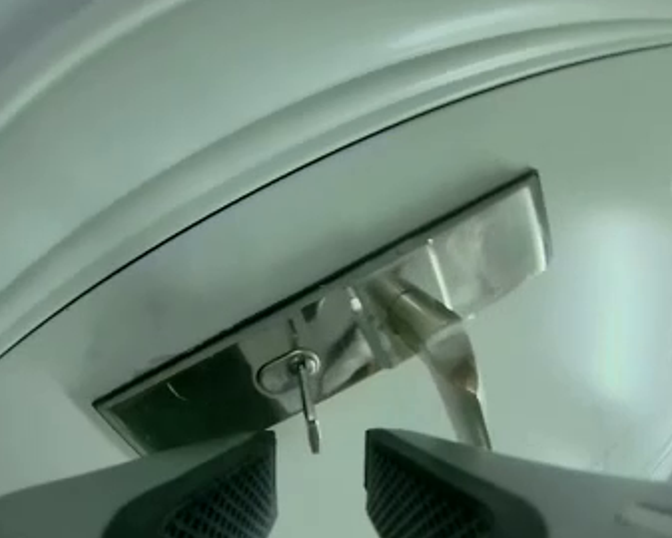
- What's the z-distance of the point at [306, 463] from the camera? A rough figure will do. Reply in plain English.
- The point at [306, 463] sits 0.21 m from the camera.
- What's the z-distance of the point at [561, 429] from the camera? A rough figure will do. Reply in plain English.
- The point at [561, 429] sits 0.30 m from the camera.
- What's the z-distance of the steel plate near [188, 385] from the camera? A rough figure will do. Reply in plain English.
- The steel plate near [188, 385] sits 0.15 m from the camera.
